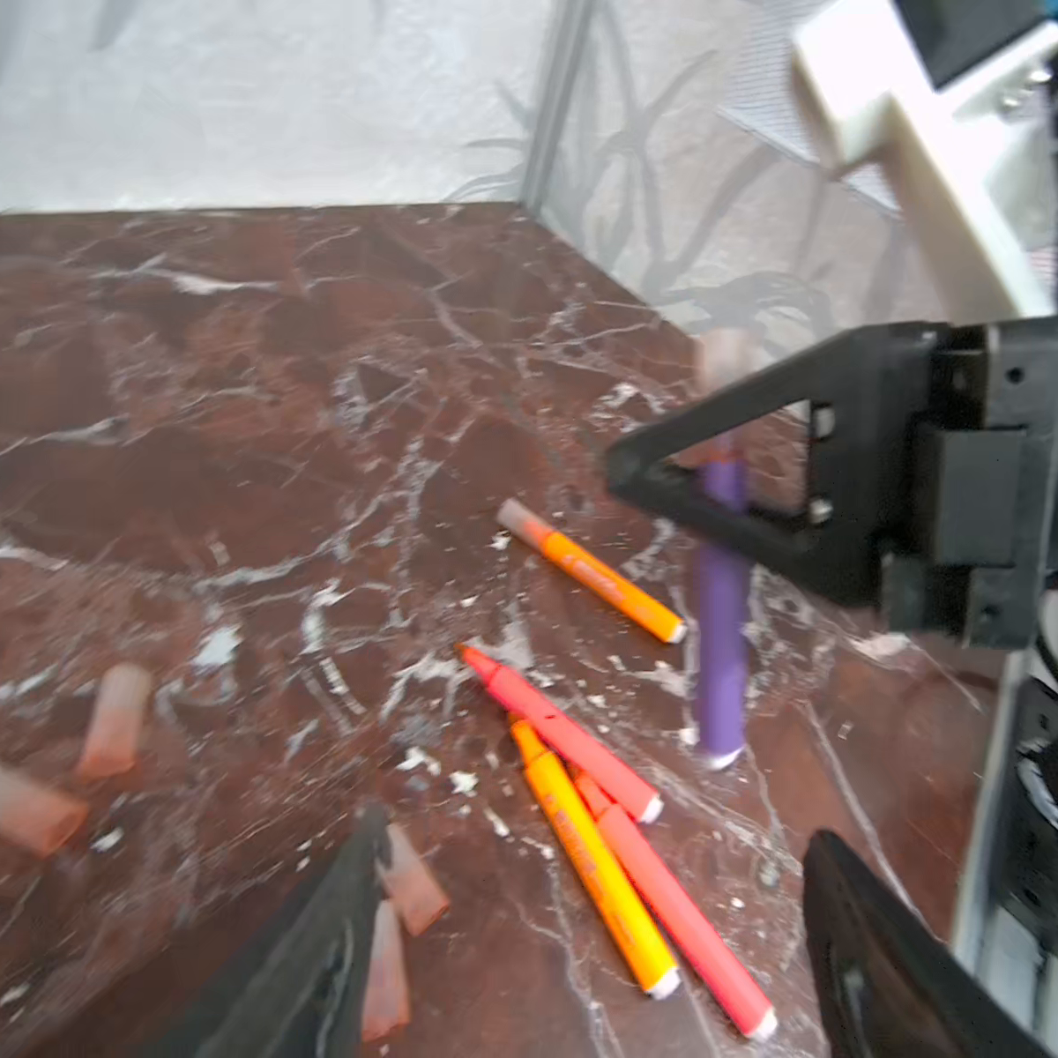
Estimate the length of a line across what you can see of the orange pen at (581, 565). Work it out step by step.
Real size: about 13.5 cm
Edge pixels: (501, 508), (683, 637)
Apparent size = sqrt((683 - 501)^2 + (637 - 508)^2) = 223 px
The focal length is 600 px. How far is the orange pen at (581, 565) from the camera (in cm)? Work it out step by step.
Depth = focal length * real size / apparent size = 600 * 13.5 / 223 = 36.3 cm
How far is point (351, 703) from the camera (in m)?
0.27
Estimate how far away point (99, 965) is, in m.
0.19
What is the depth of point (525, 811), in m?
0.27
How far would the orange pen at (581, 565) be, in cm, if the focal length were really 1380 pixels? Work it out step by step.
Depth = focal length * real size / apparent size = 1380 * 13.5 / 223 = 83.5 cm
